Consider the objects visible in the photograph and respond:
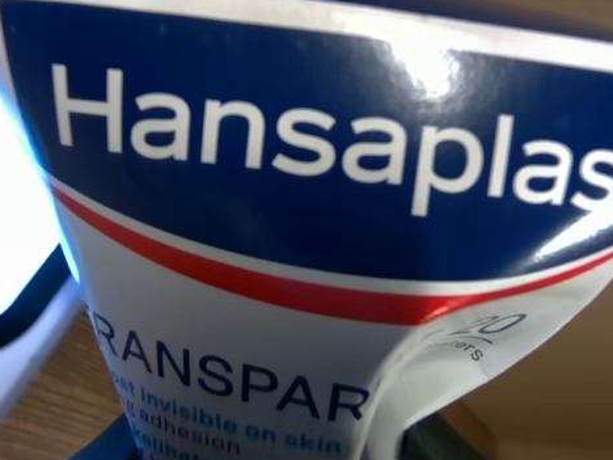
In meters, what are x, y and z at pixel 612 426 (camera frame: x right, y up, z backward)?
(0.373, -0.240, -0.534)

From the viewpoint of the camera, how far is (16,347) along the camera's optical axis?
3.47 inches

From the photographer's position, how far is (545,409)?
0.54 meters

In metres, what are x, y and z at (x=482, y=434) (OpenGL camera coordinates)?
(0.264, -0.307, -0.648)

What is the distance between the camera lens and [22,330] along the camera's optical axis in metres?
0.09

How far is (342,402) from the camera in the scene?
6.0 cm

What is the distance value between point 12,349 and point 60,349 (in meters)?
0.08

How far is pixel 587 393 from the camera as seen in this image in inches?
18.60

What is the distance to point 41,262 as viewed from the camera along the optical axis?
92mm

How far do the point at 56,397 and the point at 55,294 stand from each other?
8.3cm

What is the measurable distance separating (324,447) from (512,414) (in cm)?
63.7

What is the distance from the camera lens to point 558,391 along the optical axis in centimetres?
48.5

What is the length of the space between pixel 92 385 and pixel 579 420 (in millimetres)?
599

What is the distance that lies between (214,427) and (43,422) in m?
0.12

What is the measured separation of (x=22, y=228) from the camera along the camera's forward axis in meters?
0.09

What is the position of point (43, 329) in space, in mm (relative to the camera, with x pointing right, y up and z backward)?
(-60, -23, -93)

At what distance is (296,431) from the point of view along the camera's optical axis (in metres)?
0.06
